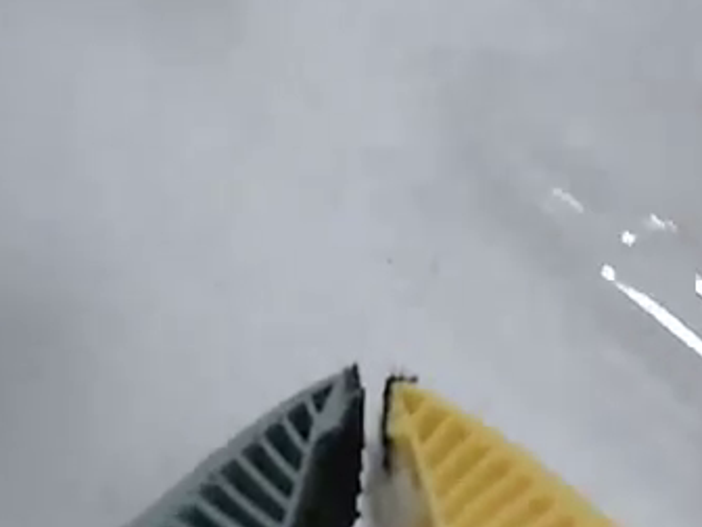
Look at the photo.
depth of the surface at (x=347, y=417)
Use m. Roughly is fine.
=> 0.12
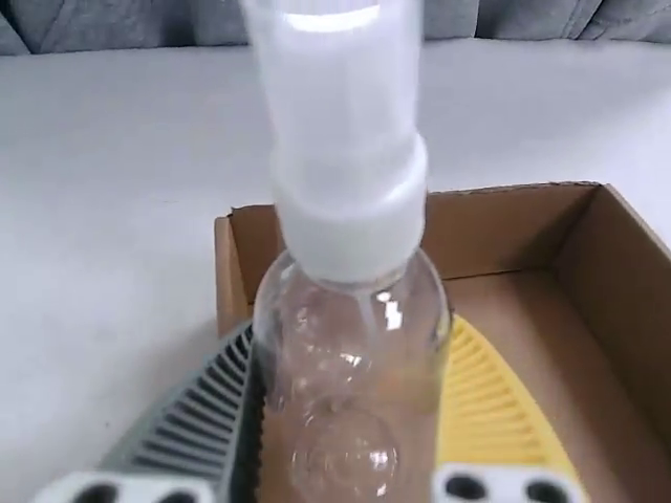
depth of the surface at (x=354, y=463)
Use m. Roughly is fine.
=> 0.11
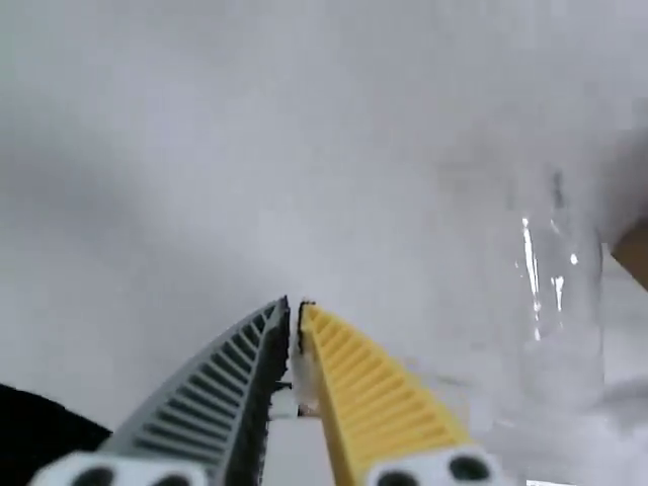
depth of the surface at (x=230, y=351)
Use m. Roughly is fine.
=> 0.11
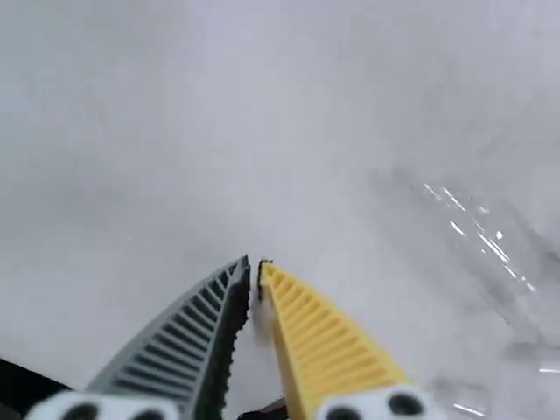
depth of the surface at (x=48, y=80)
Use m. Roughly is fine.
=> 0.19
